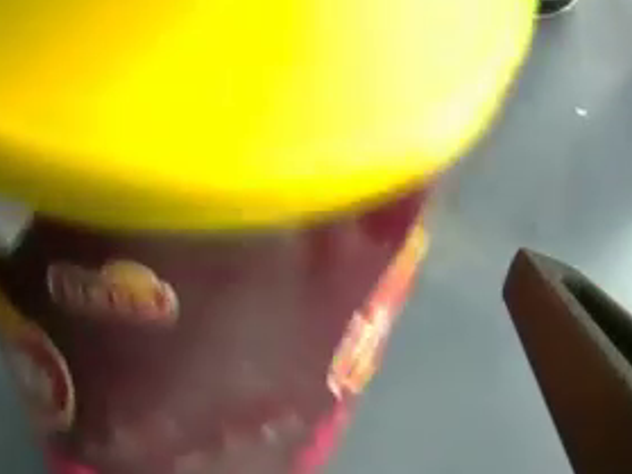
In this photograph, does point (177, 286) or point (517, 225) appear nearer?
point (177, 286)

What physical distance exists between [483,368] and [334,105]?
0.247 m

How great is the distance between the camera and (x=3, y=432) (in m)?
0.256

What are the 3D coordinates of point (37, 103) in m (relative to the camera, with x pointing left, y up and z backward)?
(0.026, 0.013, -0.069)

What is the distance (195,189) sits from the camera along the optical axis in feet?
0.222

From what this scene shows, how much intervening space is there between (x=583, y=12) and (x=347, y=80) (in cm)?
44.9

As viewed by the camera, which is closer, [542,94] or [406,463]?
[406,463]

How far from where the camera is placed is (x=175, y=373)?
93 millimetres

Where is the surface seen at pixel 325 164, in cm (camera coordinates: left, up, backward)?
(-0.1, 0.6, -7.1)

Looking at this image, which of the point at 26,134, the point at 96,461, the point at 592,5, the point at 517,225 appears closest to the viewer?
the point at 26,134

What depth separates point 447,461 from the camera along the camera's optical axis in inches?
10.78

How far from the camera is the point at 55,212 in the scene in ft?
0.232

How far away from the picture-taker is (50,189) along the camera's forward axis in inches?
2.69

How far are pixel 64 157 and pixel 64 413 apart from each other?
0.053 meters

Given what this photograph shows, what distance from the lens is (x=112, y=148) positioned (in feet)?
0.221

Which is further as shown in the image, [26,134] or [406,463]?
[406,463]

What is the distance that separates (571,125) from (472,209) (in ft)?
0.281

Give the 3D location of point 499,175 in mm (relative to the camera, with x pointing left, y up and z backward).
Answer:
(-85, 28, -383)

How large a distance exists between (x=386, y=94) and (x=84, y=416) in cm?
6.3

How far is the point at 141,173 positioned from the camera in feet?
0.221

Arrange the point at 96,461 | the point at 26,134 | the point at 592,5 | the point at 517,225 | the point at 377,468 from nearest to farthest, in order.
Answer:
the point at 26,134 → the point at 96,461 → the point at 377,468 → the point at 517,225 → the point at 592,5

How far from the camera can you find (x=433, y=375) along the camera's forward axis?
29.8 centimetres

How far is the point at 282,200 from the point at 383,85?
0.015 m
